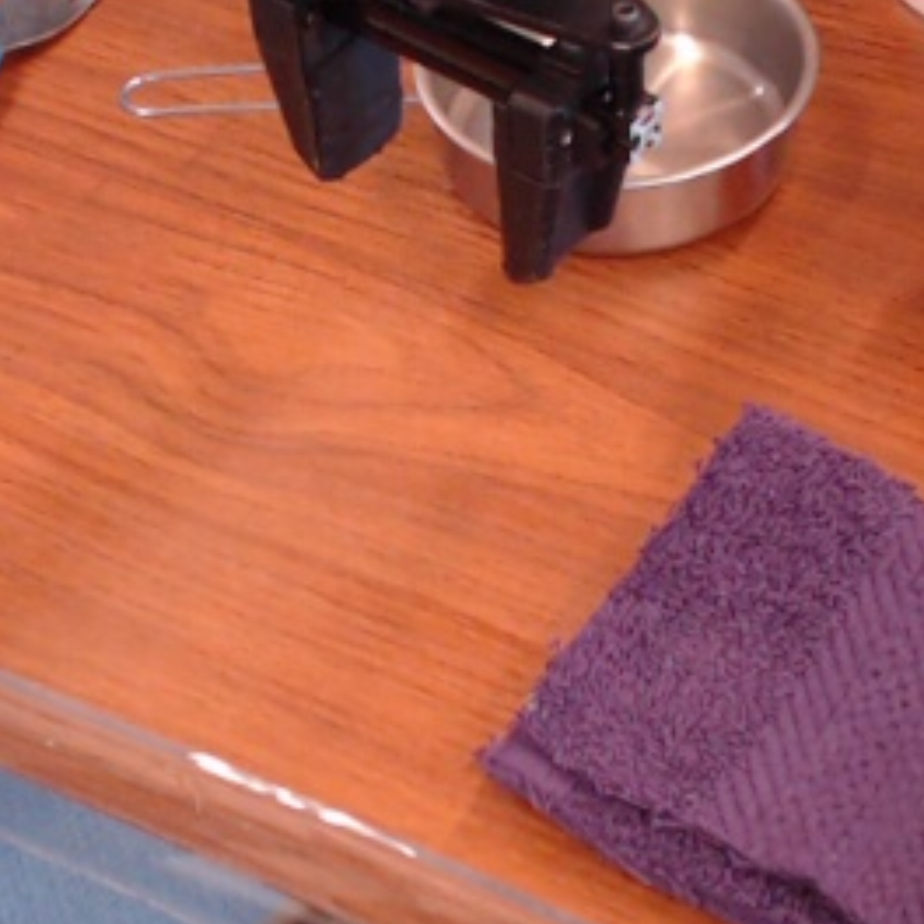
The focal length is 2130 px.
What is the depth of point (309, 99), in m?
0.432
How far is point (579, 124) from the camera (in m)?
0.392
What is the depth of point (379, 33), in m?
0.419
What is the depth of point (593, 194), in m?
0.428
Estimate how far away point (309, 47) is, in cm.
42.5
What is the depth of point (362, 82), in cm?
44.4
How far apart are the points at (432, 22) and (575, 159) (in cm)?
4.0
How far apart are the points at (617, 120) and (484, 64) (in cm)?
3.2
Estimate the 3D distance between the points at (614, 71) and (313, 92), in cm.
7.7
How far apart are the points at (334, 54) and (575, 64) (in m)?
0.068
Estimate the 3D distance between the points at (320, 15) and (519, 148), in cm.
5.4
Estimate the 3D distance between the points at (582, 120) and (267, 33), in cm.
7.4
